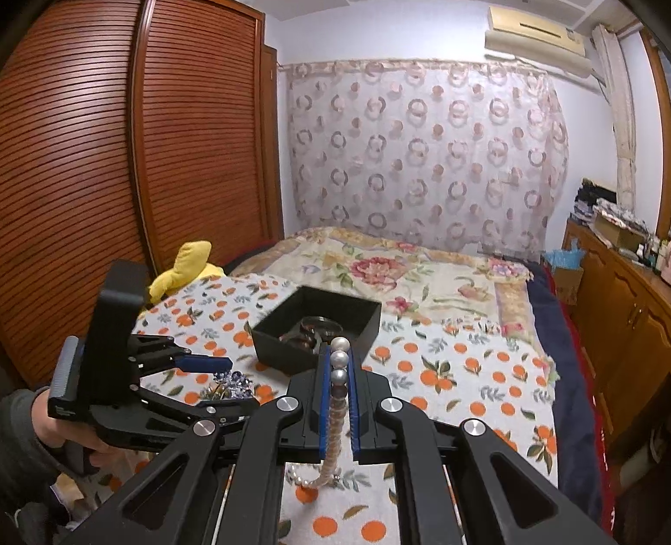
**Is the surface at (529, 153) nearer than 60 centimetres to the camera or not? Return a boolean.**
false

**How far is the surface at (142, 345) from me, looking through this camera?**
19.3 centimetres

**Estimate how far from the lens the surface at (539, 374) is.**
27.7 centimetres

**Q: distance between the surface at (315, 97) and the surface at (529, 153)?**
175.9 centimetres

